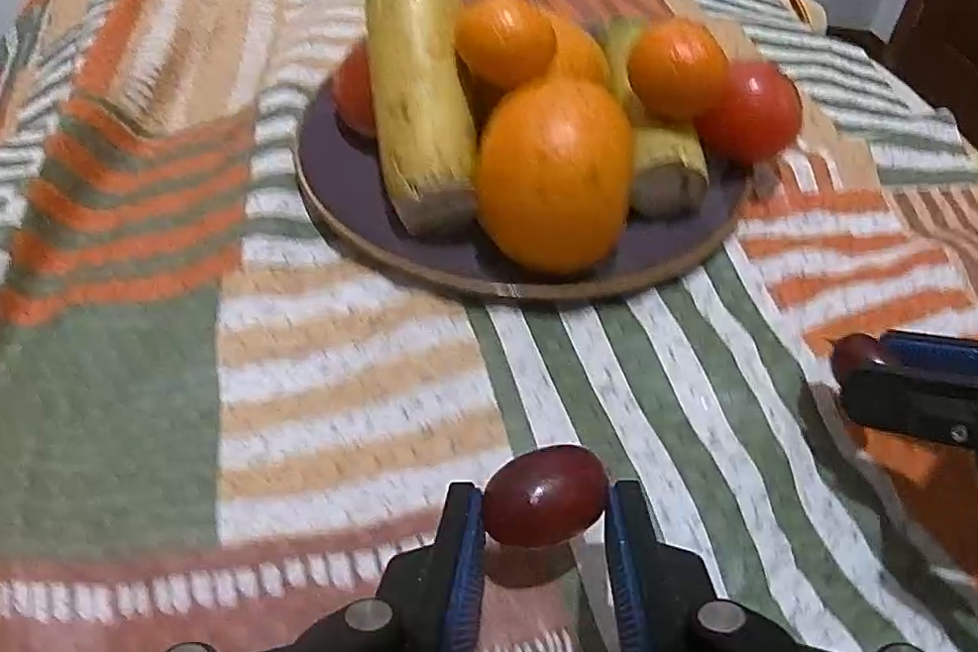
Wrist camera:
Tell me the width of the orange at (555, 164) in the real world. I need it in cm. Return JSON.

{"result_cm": 4.5}

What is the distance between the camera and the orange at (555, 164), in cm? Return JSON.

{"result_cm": 16.7}

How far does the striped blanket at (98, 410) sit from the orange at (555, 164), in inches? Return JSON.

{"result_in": 6.4}

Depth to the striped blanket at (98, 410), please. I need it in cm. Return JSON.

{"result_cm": 15.4}

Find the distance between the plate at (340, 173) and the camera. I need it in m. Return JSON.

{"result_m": 0.217}

